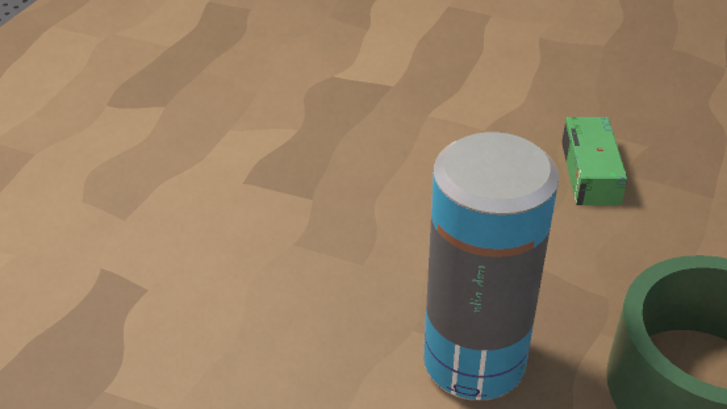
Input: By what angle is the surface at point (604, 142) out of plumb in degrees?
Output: Around 90 deg.
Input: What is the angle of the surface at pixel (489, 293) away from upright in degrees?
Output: Around 0 deg.
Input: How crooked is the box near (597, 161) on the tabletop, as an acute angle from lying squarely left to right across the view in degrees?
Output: Around 89 deg.
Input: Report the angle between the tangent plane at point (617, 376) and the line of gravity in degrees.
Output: Around 0 deg.
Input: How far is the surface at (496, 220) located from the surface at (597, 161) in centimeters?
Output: Around 21.5 cm.
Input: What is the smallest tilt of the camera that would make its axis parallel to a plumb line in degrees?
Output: Around 48 deg.
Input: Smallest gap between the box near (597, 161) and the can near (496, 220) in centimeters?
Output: Around 11.7 cm.
